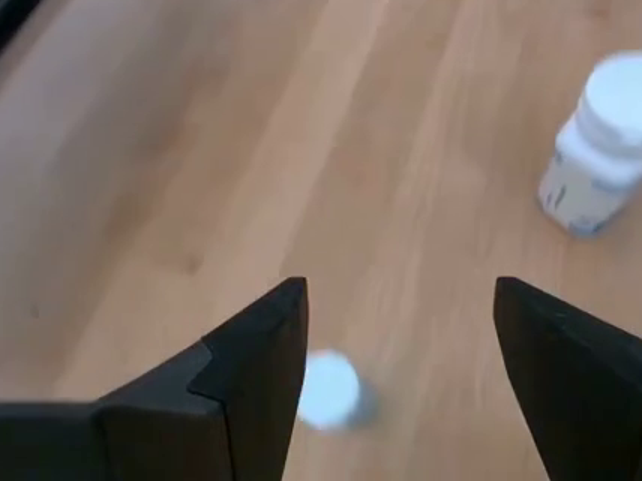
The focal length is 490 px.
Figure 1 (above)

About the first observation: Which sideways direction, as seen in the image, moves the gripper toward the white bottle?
right
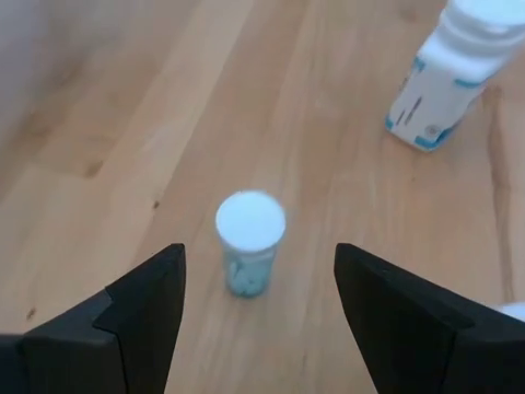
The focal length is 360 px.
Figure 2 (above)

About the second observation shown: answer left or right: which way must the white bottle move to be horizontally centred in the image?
left
